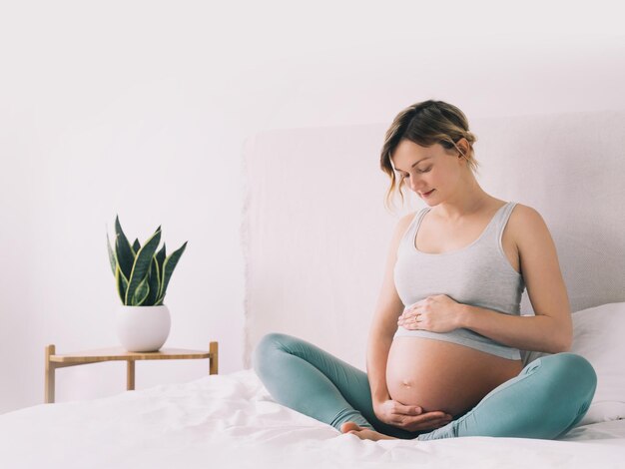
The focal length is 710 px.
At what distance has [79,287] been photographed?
278cm

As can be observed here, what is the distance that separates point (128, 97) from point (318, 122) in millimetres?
816

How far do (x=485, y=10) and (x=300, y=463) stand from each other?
1833 millimetres

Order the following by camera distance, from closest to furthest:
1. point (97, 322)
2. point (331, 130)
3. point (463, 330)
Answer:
1. point (463, 330)
2. point (331, 130)
3. point (97, 322)

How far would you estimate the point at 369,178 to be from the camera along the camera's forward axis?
2.21 m

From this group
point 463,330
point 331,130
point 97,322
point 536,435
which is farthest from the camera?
point 97,322

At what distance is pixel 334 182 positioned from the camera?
2.25 metres

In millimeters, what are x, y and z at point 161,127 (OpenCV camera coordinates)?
(-579, -411, 2717)

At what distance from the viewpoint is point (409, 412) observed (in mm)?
1340

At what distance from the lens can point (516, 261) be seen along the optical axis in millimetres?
1454

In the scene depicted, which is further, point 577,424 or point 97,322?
point 97,322

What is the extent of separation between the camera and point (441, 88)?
7.55 ft

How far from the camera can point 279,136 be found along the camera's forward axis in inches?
91.4

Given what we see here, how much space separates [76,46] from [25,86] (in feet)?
0.87

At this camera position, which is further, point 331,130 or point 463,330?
point 331,130

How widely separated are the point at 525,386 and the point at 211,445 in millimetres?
497

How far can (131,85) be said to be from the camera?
9.14 ft

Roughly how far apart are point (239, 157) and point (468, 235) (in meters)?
1.28

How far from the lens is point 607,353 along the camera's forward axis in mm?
1515

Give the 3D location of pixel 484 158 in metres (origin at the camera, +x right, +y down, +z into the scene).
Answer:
(0.49, -0.22, 2.01)

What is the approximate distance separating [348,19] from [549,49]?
0.70m

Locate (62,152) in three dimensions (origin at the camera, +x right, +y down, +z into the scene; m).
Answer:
(-1.00, -0.33, 2.83)

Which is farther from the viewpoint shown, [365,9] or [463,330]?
[365,9]
